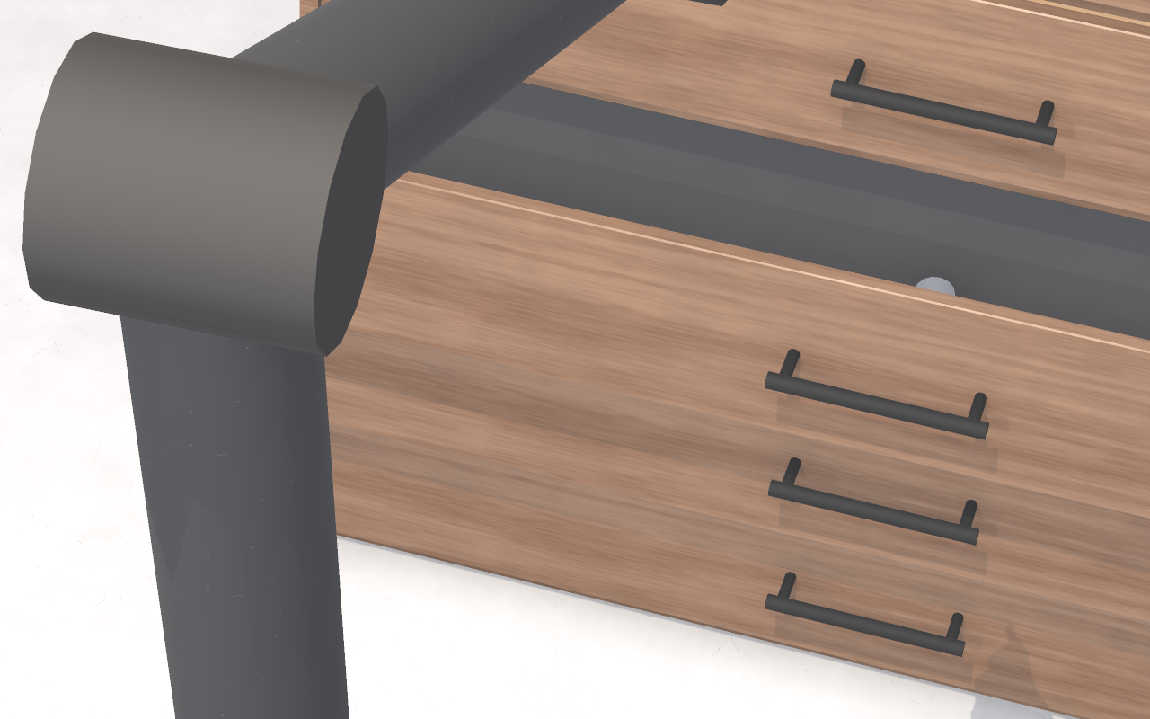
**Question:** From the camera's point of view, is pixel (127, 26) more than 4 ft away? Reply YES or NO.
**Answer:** YES

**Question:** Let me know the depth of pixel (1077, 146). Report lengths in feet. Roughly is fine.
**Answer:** approx. 8 ft

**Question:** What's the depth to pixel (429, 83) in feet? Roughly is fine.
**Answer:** approx. 3 ft

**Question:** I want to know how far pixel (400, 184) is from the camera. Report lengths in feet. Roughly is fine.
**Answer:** approx. 8 ft

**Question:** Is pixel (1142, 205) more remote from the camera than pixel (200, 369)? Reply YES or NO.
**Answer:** YES

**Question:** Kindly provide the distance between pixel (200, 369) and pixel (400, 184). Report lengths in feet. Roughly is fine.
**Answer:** approx. 5 ft

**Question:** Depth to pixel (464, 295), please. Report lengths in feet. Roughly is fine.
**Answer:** approx. 8 ft

